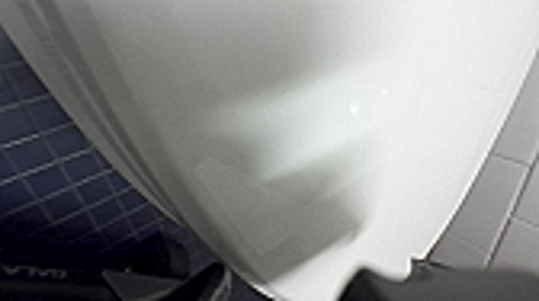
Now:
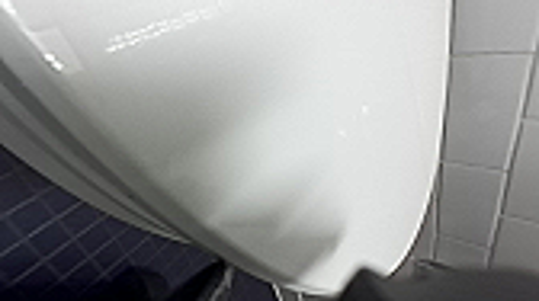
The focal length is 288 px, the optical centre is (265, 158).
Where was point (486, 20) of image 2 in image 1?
out of view
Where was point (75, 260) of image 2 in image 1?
[111, 215]
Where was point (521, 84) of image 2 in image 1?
out of view
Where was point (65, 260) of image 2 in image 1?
[103, 213]
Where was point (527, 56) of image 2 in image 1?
out of view
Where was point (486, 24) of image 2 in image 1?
out of view
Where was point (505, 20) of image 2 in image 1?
out of view
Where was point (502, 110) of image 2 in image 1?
out of view
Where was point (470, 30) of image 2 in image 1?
out of view
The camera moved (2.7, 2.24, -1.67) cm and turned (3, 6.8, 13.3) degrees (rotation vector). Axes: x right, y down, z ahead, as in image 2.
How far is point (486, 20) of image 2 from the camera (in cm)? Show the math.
In image 1: out of view, so can't triangulate
Estimated depth: about 32.0 cm
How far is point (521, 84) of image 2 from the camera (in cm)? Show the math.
In image 1: out of view, so can't triangulate
Estimated depth: about 33.0 cm
